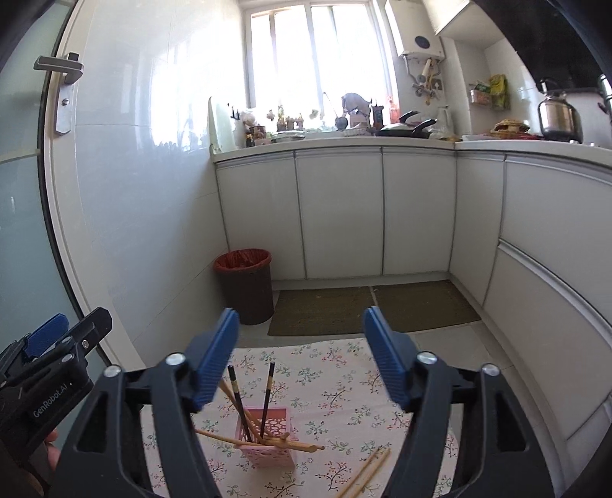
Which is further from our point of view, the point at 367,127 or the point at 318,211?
the point at 367,127

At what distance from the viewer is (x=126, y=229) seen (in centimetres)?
52.1

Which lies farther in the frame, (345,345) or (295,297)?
(295,297)

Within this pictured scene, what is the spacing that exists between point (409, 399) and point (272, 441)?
0.940 feet

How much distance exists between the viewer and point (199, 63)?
2.547 ft

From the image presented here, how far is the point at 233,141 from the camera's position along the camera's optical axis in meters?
1.222

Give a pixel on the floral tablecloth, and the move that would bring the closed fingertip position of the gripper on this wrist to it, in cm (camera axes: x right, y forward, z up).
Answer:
(340,387), offset (7.7, 28.3, -23.1)

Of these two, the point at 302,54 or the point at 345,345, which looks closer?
the point at 345,345

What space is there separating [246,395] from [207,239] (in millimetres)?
745

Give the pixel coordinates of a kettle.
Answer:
(559, 115)

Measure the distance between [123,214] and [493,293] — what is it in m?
1.301

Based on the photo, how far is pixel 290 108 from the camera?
1.471m

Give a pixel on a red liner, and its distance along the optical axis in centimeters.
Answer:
(243,259), 113.5 centimeters

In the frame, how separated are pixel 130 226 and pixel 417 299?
4.037 feet

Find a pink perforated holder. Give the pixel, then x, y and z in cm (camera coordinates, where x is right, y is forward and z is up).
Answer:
[268,437], at (-5.0, 27.1, -27.4)

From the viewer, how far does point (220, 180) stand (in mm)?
1078

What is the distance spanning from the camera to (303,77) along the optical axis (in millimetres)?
1387

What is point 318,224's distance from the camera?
111.4 cm

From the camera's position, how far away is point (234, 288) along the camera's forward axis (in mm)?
968

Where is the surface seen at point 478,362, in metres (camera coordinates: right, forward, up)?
(0.660, 0.628, -0.406)

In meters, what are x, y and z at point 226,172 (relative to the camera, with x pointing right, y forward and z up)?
(-0.367, 1.059, 0.393)
